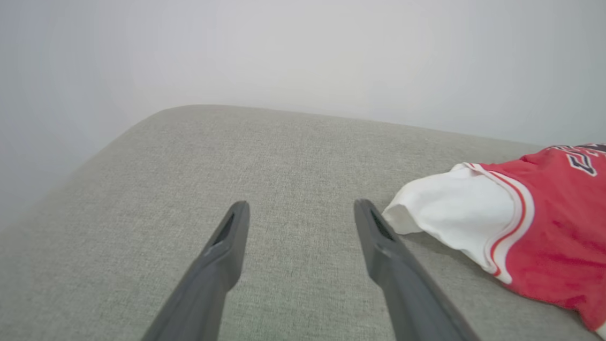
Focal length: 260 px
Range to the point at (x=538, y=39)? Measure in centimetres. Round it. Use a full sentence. Seen from the camera, the point at (x=538, y=39) lies at a depth of 44 centimeters.
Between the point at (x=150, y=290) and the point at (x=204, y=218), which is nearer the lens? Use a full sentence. Comparing how far the point at (x=204, y=218) and the point at (x=150, y=290) are from the camera, the nearer is the point at (x=150, y=290).
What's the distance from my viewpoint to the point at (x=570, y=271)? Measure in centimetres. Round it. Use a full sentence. The point at (x=570, y=271) sits 18 centimeters from the camera.
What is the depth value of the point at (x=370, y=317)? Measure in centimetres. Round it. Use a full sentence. From where the picture was taken, the point at (x=370, y=317) is about 16 centimeters away.
